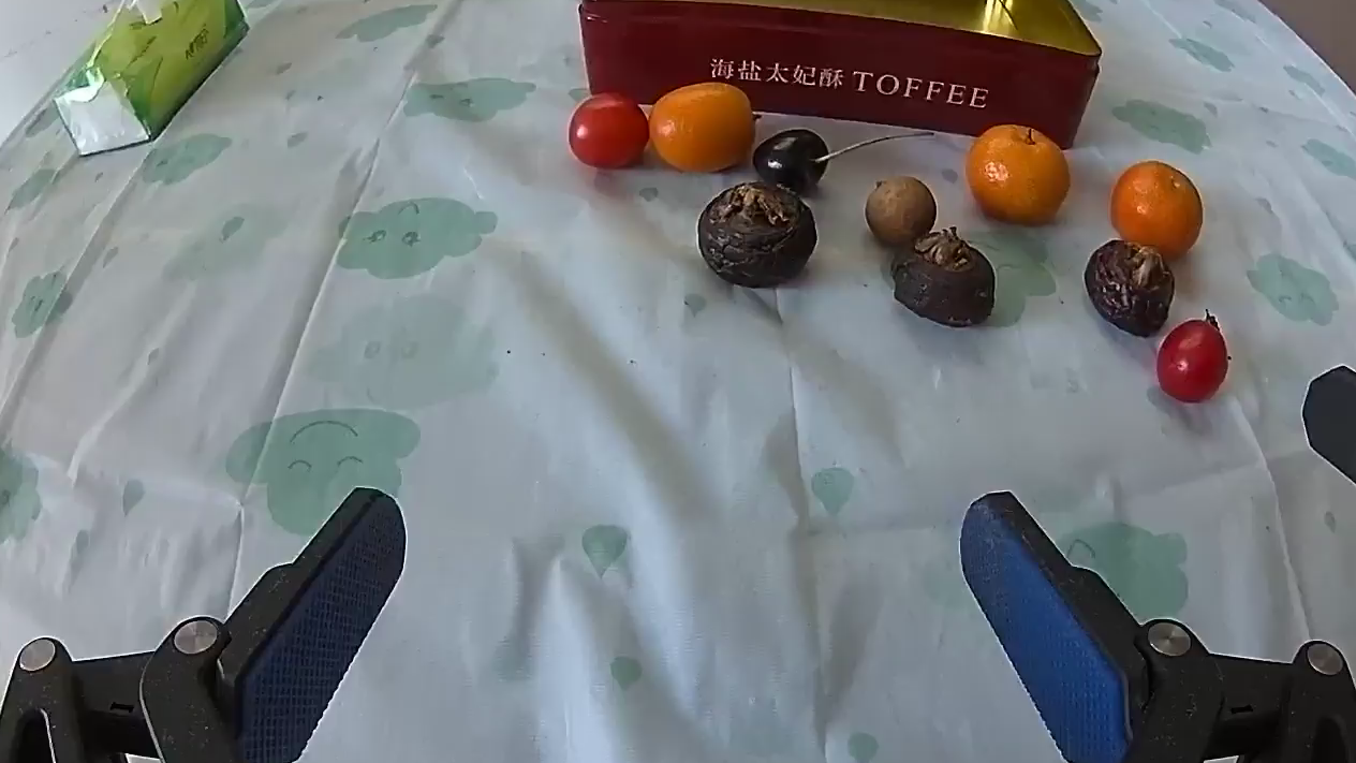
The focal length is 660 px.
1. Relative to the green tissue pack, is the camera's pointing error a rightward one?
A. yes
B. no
A
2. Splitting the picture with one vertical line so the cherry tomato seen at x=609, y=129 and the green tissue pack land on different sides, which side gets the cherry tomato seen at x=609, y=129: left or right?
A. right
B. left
A
